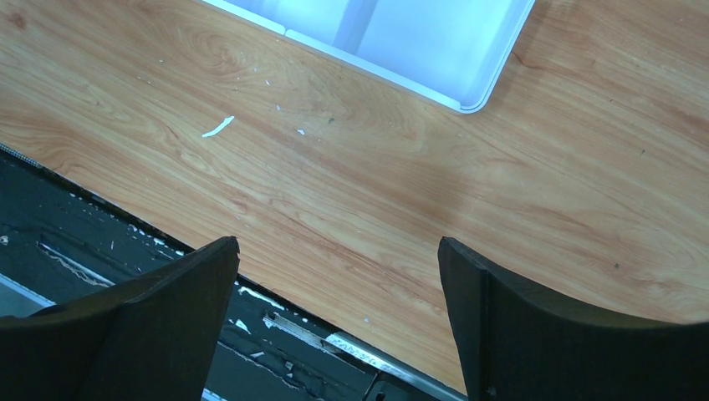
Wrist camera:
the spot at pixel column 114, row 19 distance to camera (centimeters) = 29.7
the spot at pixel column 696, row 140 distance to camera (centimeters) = 23.3
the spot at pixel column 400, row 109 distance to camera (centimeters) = 26.6
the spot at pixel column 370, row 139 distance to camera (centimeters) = 27.4
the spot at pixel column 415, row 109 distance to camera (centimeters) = 26.4
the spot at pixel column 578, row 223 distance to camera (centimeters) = 25.6
